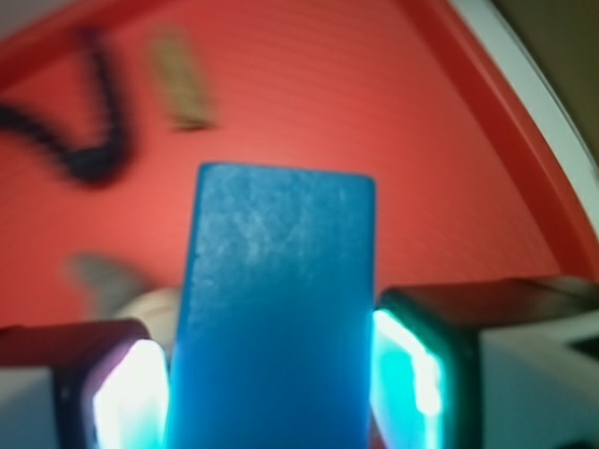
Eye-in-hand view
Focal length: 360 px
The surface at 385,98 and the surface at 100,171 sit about 18 cm from each other.
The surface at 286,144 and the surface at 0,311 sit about 20 cm from each other.
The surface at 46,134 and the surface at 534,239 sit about 30 cm from each other.
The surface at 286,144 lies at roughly 21 cm from the camera.
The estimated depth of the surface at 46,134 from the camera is 20 cm.
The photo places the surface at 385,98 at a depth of 22 cm.
